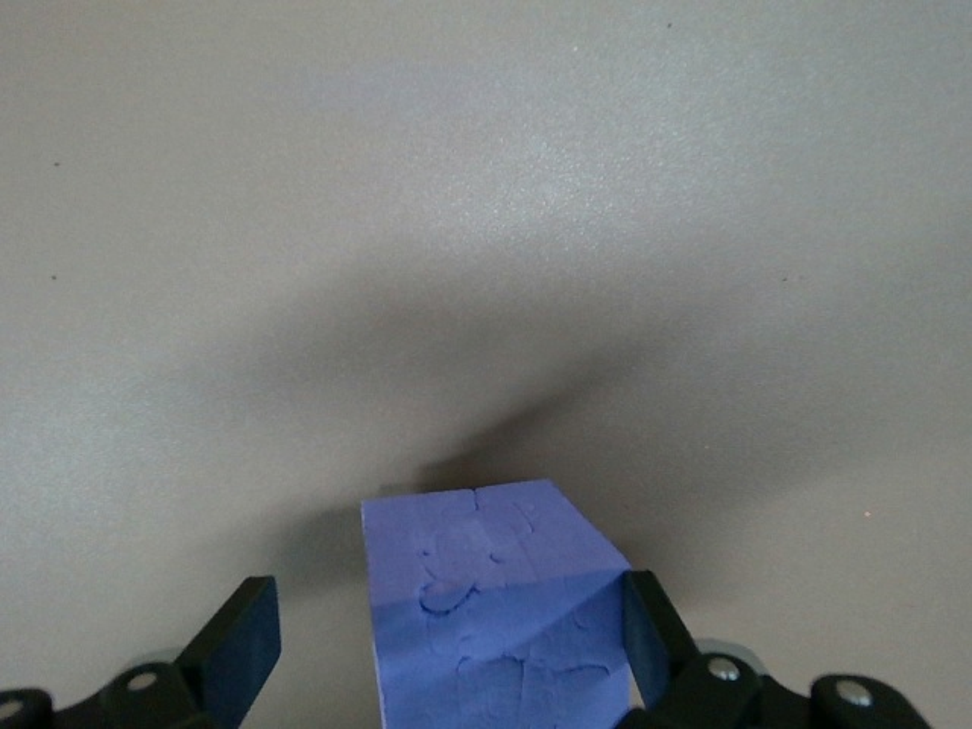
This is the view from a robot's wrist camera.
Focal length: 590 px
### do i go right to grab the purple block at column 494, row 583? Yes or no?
yes

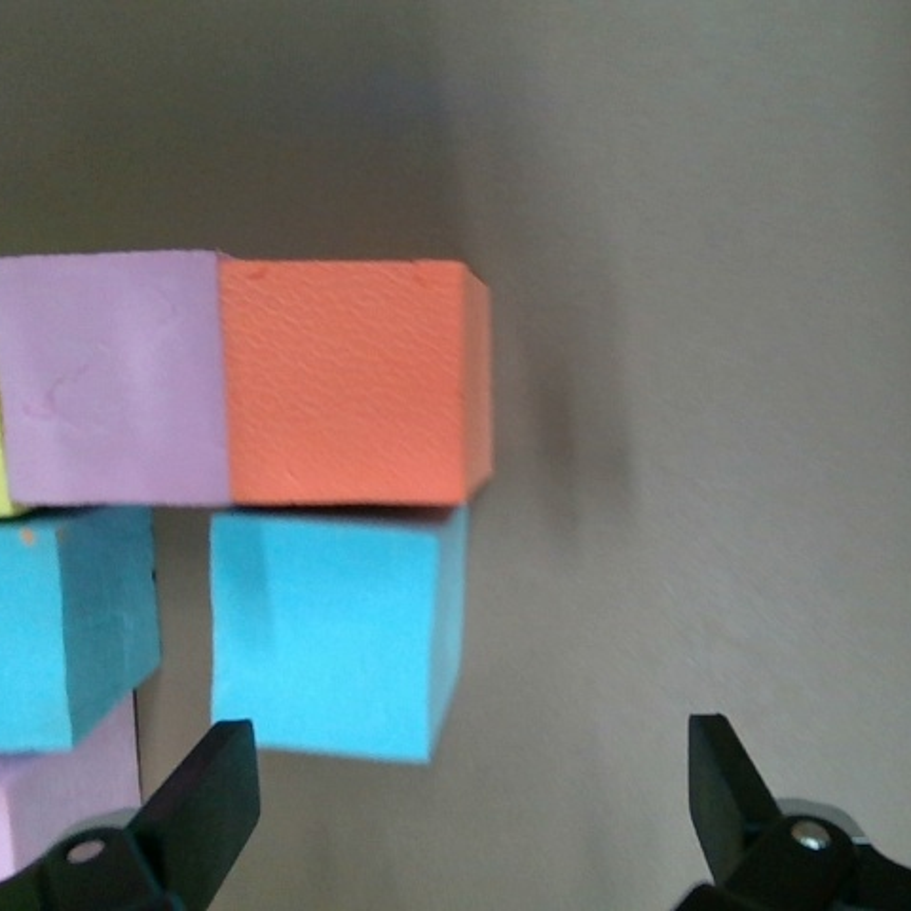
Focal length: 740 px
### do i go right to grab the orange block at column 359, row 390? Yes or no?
no

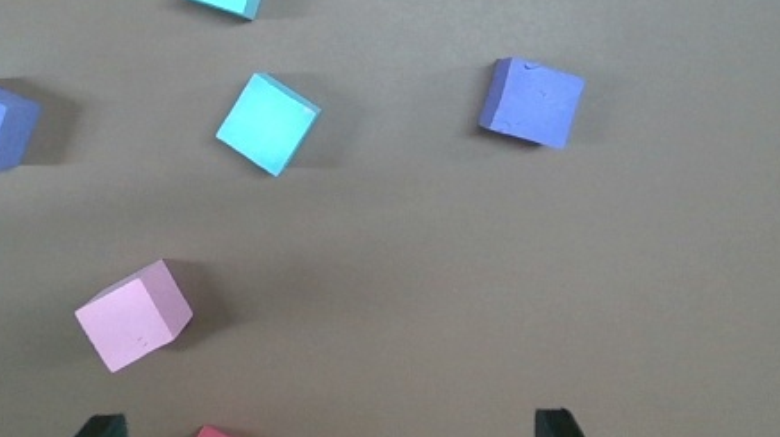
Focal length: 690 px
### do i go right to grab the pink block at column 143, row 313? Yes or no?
no

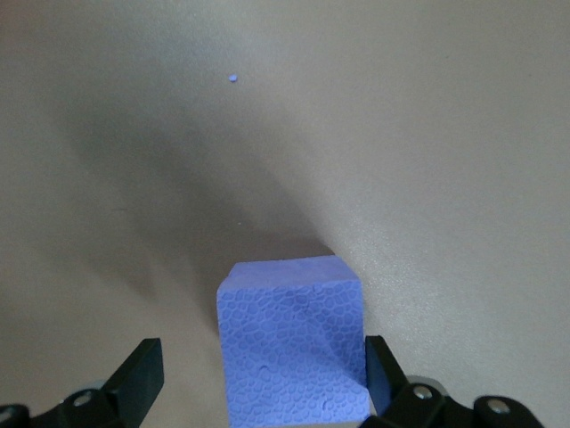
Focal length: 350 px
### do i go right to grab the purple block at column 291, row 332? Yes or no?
yes

